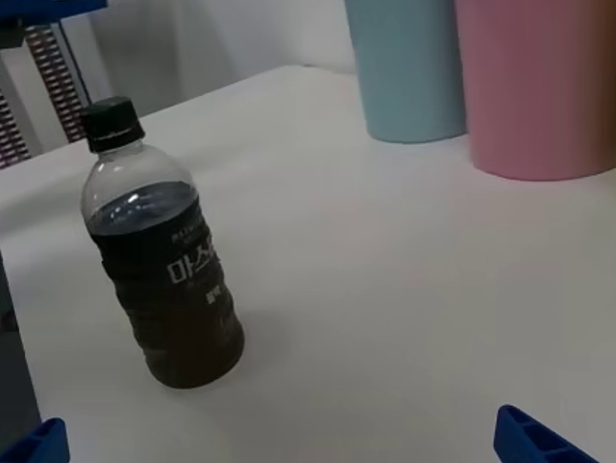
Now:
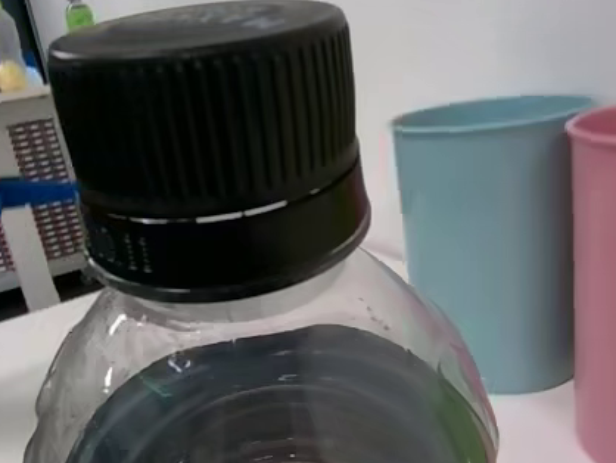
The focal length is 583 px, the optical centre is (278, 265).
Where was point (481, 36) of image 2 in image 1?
out of view
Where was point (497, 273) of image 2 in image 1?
[412, 43]
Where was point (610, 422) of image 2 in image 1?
[481, 130]
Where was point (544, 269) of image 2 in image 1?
[446, 36]
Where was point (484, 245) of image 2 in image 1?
[401, 21]
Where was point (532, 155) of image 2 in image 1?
out of view
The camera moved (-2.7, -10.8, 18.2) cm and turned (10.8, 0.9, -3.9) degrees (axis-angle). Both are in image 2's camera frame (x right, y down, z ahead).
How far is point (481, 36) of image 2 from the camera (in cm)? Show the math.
In image 1: out of view, so can't triangulate
Estimated depth ≈ 57.4 cm
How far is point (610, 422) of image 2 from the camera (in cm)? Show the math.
In image 1: (481, 130)
Lens distortion: small
Corrected for the turn = (481, 130) rotated by (-10.8, -0.9, 3.9) degrees = (471, 256)
Parallax in y = 256 − 422 = -166 px
Pixels from centre = 256 − 265 = -9 px
Depth = (focal length × move down − pixels from centre × move ahead) ÷ parallax = (583 × (-10.8) − (-9) × 18.2) ÷ (-166) = (-6296.4 − (-163.8)) ÷ (-166) = -6132.6 ÷ (-166) = 36.9 cm
